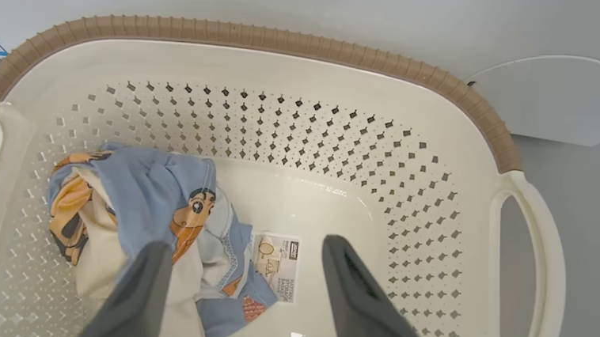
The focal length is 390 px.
What is the distance between the camera and the surface at (294,251)?
[a] 58 centimetres
[b] 105 centimetres
[c] 32 centimetres
c
From the camera, how far is the surface at (194,191)?
[a] 23 centimetres
[b] 11 centimetres
a
What's the camera's distance to the surface at (544,125)?
[a] 17 centimetres
[b] 35 centimetres
b
Checking: how far is the surface at (212,8) from my camera right now?
[a] 12 centimetres
[b] 42 centimetres
[c] 76 centimetres
[d] 23 centimetres
d
How far away does the surface at (298,165) sit from the point where this was shot?
[a] 81 centimetres
[b] 52 centimetres
[c] 33 centimetres
[d] 127 centimetres
c
Range to the surface at (350,73)?
[a] 11 centimetres
[b] 47 centimetres
[c] 5 centimetres
[d] 23 centimetres
d
What depth does the camera see the surface at (319,87) at?
[a] 24 centimetres
[b] 35 centimetres
[c] 49 centimetres
[d] 17 centimetres
a
